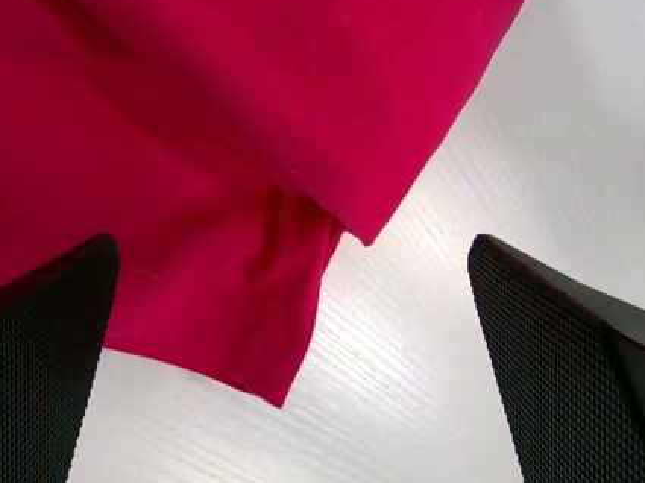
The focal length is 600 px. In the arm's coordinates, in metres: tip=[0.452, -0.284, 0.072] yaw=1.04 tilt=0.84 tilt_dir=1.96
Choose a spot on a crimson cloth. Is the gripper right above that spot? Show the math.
Crimson cloth: at (267, 70)
Going straight down, the gripper lands at: (204, 202)
Error right in the picture: about 0.006 m
Error up in the picture: about 0.043 m
Picture right, in the arm's axes = (cos(yaw), sin(yaw)) = (cos(1.04), sin(1.04)) = (0.506, 0.862)
Picture up, in the arm's axes = (-sin(yaw), cos(yaw)) = (-0.862, 0.506)
Move = error right * picture right + error up * picture up = 0.006 * (0.506, 0.862) + 0.043 * (-0.862, 0.506) = (-0.034, 0.027) m
Goal = tip + move = (0.452, -0.284) + (-0.034, 0.027) = (0.418, -0.257) m
Length of the move = sqrt((-0.034)^2 + 0.027^2) = 0.043 m
Lined up (within 0.02 m)? 0.043 >= 0.02, so no
